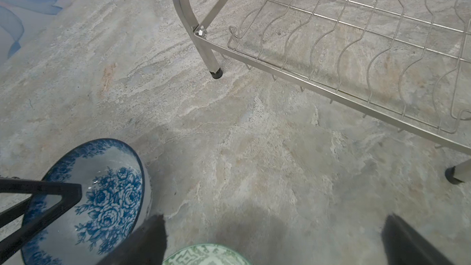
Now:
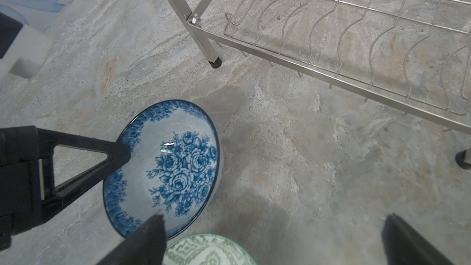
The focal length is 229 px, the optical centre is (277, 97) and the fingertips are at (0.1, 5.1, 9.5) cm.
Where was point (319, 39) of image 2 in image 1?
[318, 55]
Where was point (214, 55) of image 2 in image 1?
[216, 66]
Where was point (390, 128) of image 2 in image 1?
[384, 143]
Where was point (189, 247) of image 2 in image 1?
[189, 258]
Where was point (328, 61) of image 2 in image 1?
[327, 77]
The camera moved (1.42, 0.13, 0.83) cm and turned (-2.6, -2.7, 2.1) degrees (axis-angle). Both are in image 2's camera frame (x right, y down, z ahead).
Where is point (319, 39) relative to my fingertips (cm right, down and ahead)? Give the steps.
Same point in image 1: (318, 55)
Lens distortion: small
Corrected for the turn = (318, 55) rotated by (2.6, 2.7, -2.1) degrees = (328, 42)
Disparity in x = 328 − 319 = 9 px, too small to triangulate
Depth by eye ≈ 31.5 cm
Right of the camera ≈ 5.8 cm
Down from the camera ≈ -7.5 cm
From the fingertips = (right, down, depth) − fingertips = (5.8, -7.5, 31.5) − (0.1, 5.1, 9.5) = (5.7, -12.6, 22.0) cm
Between the fingers? no
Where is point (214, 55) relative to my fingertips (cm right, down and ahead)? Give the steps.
Same point in image 1: (216, 66)
Lens distortion: small
Corrected for the turn = (216, 66) rotated by (2.6, 2.7, -2.1) degrees = (226, 58)
Disparity in x = 226 − 214 = 12 px
Pixels from centre = 226 − 277 = -51 px
Depth = (focal length × move right − pixels from centre × move ahead) ÷ disparity = (229 × 1.42 − (-51) × 0.83) ÷ 12 = (325.18 − (-42.33)) ÷ 12 = 367.51 ÷ 12 = 30.6 cm
Right of the camera ≈ -8.4 cm
Down from the camera ≈ -5.3 cm
From the fingertips = (right, down, depth) − fingertips = (-8.4, -5.3, 30.6) − (0.1, 5.1, 9.5) = (-8.5, -10.4, 21.1) cm
Between the fingers? no
